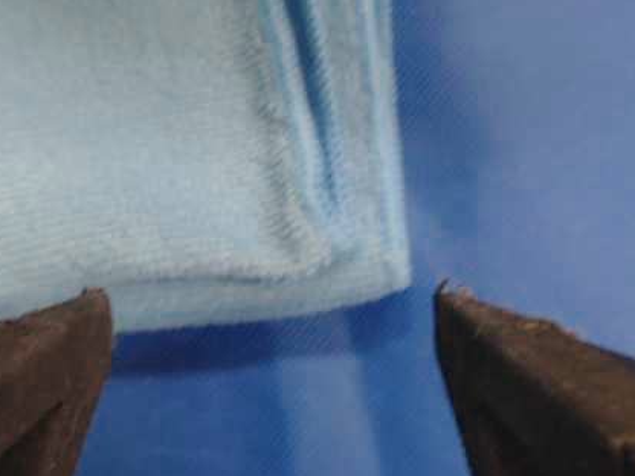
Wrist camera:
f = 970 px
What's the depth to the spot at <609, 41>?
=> About 22.0 centimetres
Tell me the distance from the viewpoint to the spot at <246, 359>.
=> About 20.9 centimetres
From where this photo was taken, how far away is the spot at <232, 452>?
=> About 20.4 centimetres
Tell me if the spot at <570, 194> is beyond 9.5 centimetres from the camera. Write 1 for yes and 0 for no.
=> 1
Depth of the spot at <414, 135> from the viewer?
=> About 21.6 centimetres
